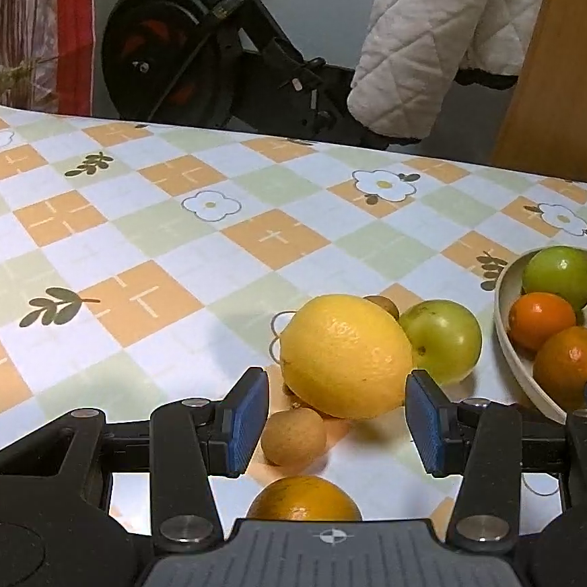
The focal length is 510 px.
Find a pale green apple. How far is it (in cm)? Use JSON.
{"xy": [444, 337], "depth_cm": 24.1}
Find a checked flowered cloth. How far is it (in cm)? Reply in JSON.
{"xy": [90, 237], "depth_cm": 31.0}
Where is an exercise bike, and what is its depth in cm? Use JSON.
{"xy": [205, 29], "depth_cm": 106.1}
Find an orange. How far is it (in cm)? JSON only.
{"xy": [303, 499], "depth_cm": 15.8}
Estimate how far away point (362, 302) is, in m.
0.232
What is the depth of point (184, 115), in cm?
124.4
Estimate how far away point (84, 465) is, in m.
0.073
